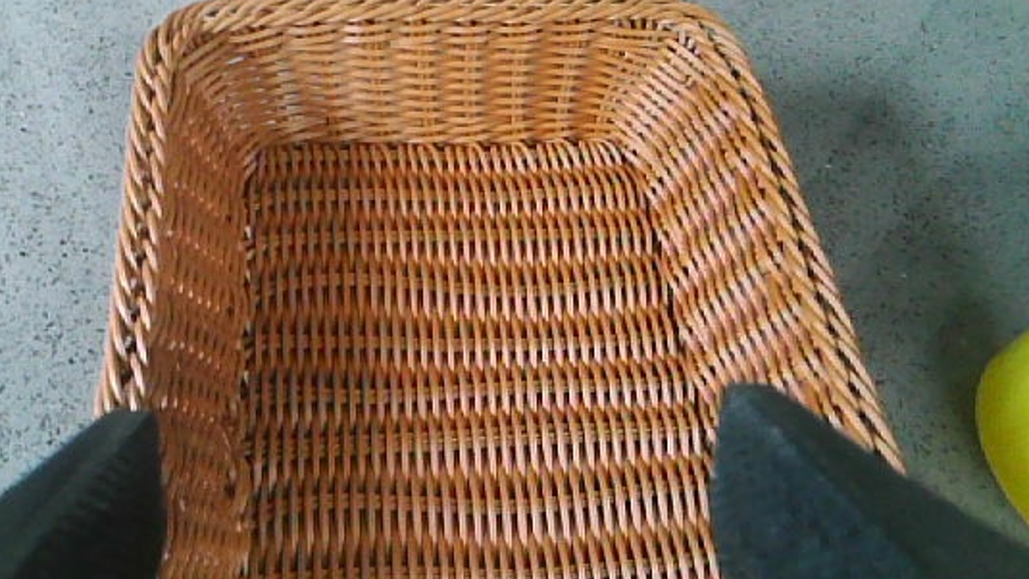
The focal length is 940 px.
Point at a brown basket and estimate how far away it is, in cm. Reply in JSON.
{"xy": [462, 249], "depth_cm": 38.7}
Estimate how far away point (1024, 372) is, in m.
0.355
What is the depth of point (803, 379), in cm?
32.3
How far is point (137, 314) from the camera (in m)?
0.301
